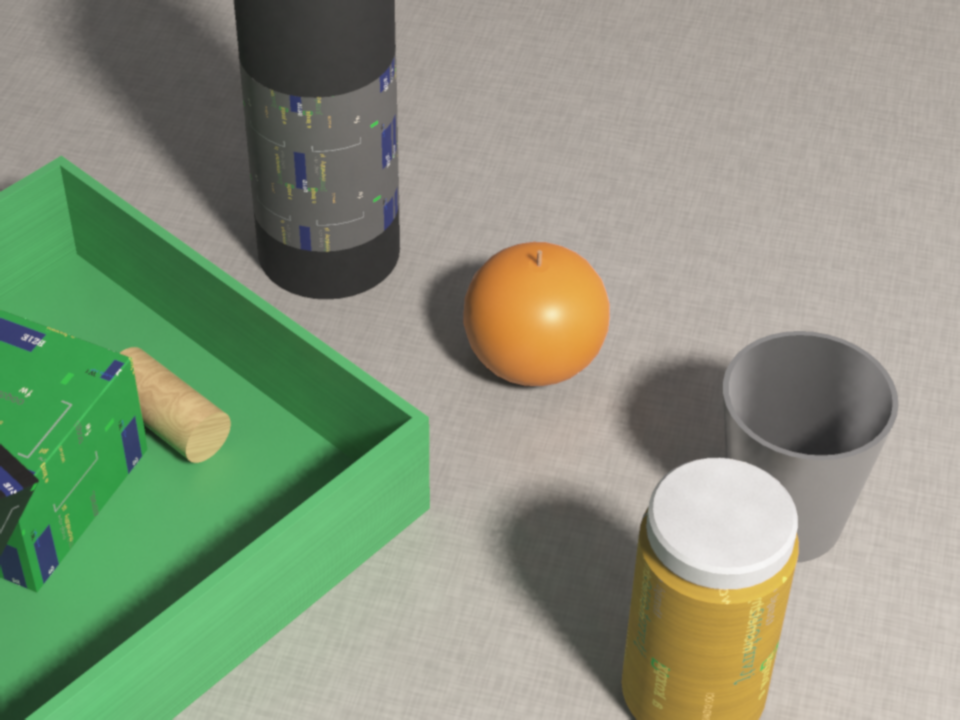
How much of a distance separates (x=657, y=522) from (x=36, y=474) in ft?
1.043

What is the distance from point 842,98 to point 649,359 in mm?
284

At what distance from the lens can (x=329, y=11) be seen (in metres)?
1.009

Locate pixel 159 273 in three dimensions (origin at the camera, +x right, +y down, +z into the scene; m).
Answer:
(-0.185, -0.050, 1.115)

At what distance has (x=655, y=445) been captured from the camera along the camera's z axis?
3.562 feet

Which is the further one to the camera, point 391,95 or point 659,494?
point 391,95

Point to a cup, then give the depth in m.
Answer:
[810, 417], 1.040 m

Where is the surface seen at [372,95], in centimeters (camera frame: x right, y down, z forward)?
(-5.9, -14.6, 106.5)

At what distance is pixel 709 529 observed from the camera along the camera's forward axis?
0.861m

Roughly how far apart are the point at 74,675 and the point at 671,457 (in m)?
0.346

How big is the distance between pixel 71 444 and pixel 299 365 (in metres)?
0.135

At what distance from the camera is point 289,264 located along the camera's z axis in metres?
1.147

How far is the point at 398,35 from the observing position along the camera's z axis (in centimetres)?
134.2

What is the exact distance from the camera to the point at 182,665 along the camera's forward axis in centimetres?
93.8

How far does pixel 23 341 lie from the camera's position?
1025 millimetres

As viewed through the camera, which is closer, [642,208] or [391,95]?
[391,95]

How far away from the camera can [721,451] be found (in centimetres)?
108.3

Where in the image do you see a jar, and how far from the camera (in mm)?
(709, 593), 858 mm
